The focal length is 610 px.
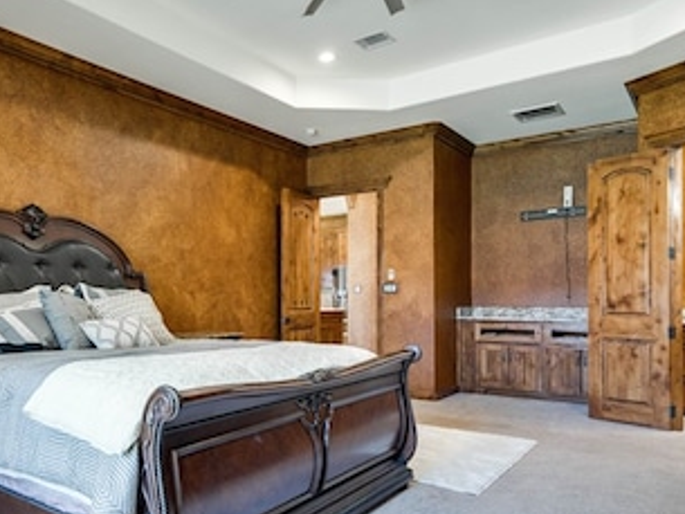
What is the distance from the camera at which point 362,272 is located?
856 cm

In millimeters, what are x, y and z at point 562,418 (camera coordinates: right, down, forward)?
(1886, 1463, 5846)

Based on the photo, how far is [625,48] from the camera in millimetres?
5062

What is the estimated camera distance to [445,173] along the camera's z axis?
22.8ft

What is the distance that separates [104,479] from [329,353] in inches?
61.5

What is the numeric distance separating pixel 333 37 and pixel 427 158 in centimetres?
200

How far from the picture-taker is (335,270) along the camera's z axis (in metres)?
11.1

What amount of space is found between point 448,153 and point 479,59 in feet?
4.88

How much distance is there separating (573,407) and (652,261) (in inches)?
66.9

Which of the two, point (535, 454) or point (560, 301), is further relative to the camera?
point (560, 301)

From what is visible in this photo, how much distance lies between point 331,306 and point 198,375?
8.53 meters

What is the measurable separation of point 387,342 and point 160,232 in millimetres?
2916

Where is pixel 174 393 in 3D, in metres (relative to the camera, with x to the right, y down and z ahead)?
(-0.51, 0.41, 1.75)

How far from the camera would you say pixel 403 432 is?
3.55 m

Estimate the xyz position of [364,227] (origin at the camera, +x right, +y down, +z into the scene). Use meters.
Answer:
(0.22, -0.36, 8.25)

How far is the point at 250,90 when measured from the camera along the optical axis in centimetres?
530

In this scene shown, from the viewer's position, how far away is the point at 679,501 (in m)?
3.55

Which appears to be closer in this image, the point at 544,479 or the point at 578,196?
the point at 544,479

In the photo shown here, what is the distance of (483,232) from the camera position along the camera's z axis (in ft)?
25.0

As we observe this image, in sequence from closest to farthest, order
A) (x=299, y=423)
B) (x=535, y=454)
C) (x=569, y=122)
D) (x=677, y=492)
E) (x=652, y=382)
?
(x=299, y=423), (x=677, y=492), (x=535, y=454), (x=652, y=382), (x=569, y=122)

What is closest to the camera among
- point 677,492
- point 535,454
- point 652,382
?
point 677,492

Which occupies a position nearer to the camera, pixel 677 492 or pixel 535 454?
pixel 677 492

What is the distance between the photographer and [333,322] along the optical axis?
9.83m
